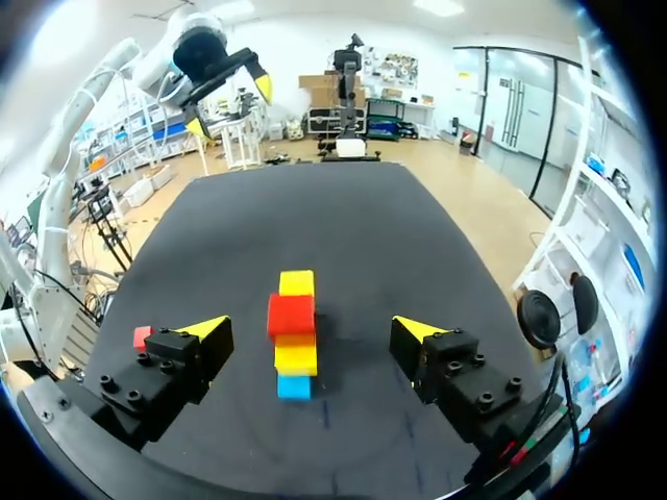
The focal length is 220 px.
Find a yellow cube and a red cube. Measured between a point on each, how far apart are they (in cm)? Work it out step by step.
Yellow cube: at (295, 281), depth ≈ 19.3 cm
Red cube: at (290, 317), depth ≈ 13.5 cm
Offset in the image plane ≈ 1.4 cm
Depth offset = 19.3 - 13.5 = 5.8 cm
Straight-line distance = √(offset in the image plane² + depth offset²) = √(1.4² + 5.8²) = 6.0 cm
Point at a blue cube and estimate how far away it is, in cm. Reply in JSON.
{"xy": [293, 388], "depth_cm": 17.1}
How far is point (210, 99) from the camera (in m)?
3.070
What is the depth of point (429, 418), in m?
0.153
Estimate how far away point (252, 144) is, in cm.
270.6
